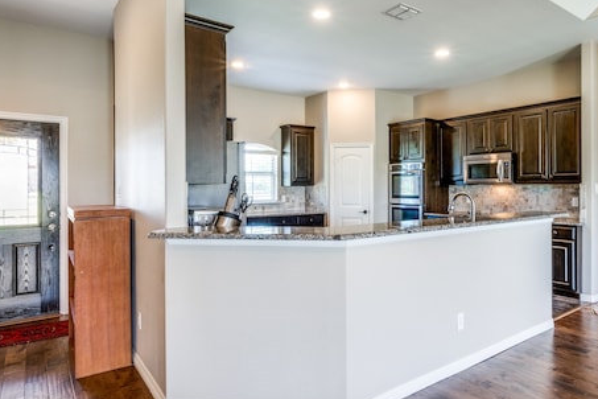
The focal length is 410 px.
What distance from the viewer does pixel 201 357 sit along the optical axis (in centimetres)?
249

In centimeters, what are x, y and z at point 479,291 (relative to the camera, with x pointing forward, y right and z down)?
(301, 138, 70)

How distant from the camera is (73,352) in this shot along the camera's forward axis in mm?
3551

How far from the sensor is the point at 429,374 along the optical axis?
270 cm

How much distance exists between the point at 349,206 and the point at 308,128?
1.51m

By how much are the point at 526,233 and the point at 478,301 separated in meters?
0.84

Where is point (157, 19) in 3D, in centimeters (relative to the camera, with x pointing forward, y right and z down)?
(268, -88, -114)

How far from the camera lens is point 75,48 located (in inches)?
180

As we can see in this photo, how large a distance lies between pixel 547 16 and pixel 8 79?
17.3 ft

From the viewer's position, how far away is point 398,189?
21.5 ft

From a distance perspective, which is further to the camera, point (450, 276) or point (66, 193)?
point (66, 193)

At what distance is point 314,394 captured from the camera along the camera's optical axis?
92.7 inches

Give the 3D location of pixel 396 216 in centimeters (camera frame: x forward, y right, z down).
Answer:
(662, 162, 27)

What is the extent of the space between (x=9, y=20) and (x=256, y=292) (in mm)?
3935

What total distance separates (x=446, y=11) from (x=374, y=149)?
3092 mm

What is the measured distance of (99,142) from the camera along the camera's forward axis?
184 inches

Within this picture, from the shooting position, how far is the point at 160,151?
8.70 ft

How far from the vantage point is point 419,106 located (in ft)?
23.0

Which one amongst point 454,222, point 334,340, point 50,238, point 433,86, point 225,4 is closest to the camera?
point 334,340

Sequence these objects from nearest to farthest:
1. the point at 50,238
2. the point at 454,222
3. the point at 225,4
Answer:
the point at 454,222 < the point at 225,4 < the point at 50,238

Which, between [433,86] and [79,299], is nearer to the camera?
[79,299]

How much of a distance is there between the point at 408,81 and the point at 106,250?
4.80 m
